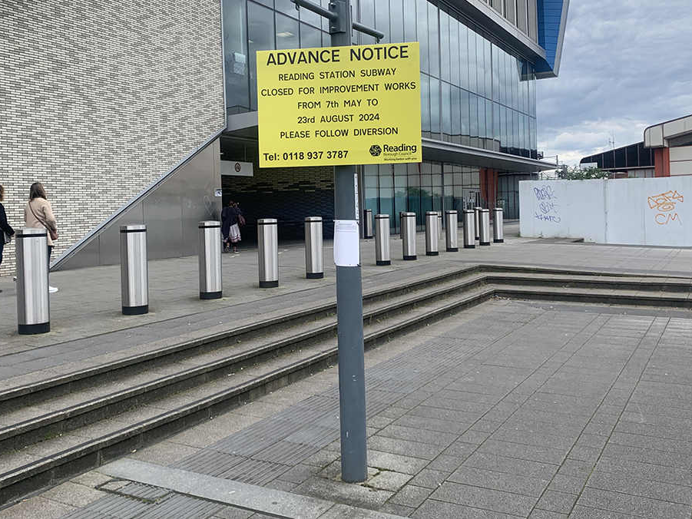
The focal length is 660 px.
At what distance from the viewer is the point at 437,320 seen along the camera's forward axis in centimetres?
991

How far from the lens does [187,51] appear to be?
1795cm

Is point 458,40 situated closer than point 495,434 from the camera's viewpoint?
No

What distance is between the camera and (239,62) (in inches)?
780

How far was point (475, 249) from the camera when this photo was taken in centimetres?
1869

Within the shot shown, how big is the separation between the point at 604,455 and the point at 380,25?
24643mm

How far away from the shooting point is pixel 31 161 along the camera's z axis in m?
13.5

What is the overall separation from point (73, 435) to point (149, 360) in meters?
1.27

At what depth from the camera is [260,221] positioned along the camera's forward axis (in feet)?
34.3

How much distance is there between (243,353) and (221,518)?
112 inches

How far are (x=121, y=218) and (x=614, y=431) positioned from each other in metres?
13.3

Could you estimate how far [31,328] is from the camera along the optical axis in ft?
22.0

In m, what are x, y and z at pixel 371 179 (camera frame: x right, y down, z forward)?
(1.09, -3.46, 28.43)

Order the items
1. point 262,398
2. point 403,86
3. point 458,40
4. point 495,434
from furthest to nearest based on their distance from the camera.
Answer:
point 458,40, point 262,398, point 495,434, point 403,86

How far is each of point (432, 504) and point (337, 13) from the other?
3.07m

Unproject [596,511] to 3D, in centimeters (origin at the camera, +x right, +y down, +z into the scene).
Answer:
(139, 140, 371)

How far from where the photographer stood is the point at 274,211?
27.6 metres

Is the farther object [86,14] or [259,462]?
[86,14]

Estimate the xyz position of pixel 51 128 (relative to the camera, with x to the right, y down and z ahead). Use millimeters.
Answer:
(-6319, -2812, 13973)

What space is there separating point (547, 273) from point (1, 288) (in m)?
9.82

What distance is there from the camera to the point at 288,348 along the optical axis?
709 centimetres

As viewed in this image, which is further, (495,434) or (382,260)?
(382,260)

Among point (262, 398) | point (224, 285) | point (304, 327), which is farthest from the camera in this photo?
point (224, 285)
